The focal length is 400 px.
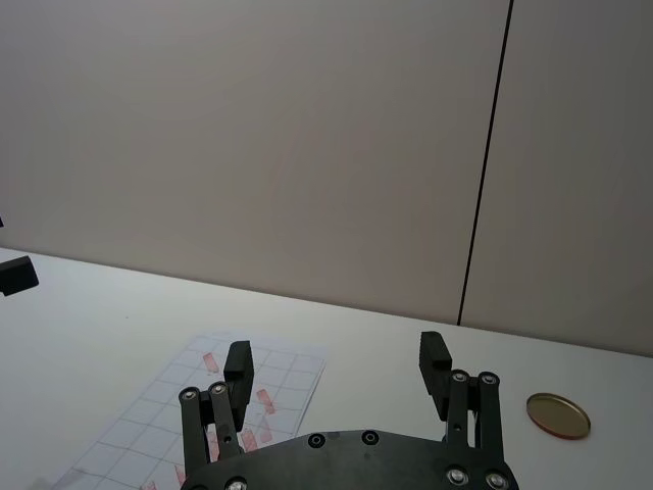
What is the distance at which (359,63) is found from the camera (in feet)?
1.64

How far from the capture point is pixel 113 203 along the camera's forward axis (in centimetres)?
70.3

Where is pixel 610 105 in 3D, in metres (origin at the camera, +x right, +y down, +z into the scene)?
(0.312, -0.154, 0.438)

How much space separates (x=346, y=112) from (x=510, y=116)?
0.658 feet

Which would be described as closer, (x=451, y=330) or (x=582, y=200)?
(x=582, y=200)

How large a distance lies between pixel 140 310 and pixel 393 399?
1.332 feet

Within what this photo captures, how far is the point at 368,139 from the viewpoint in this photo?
0.53 m

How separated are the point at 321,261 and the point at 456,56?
0.33m

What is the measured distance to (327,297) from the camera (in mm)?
647

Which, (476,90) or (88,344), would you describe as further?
(88,344)

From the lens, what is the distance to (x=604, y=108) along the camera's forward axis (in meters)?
0.44

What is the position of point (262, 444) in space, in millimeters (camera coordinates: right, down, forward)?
(-67, 209, 419)

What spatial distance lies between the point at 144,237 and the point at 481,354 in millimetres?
583

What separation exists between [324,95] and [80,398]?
482mm

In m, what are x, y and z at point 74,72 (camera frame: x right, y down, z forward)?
(-0.394, -0.269, 0.622)

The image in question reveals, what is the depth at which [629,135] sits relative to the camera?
1.456 feet

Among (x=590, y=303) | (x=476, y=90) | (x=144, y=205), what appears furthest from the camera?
(x=144, y=205)

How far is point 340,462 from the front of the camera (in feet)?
0.31

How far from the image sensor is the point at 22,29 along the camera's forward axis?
619mm

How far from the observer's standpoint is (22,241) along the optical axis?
2.670 feet

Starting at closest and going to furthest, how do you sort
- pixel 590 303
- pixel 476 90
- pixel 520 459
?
pixel 520 459 < pixel 476 90 < pixel 590 303

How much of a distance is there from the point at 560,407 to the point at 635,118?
33.1cm

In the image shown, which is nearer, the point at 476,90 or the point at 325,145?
the point at 476,90
